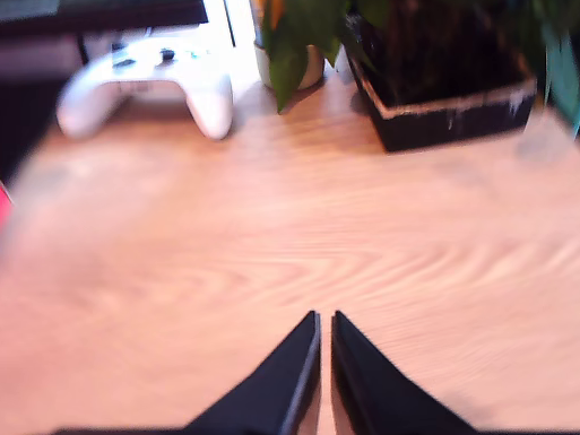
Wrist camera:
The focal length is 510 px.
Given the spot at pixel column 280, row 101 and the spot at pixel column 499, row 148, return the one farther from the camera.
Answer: spot at pixel column 280, row 101
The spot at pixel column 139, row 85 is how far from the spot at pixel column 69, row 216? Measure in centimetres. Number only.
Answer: 13.3
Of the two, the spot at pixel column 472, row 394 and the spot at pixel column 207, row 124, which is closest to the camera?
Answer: spot at pixel column 472, row 394
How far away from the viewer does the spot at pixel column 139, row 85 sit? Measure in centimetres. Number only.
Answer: 46.1
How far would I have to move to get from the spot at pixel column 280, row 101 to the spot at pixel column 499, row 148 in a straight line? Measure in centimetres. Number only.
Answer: 19.4
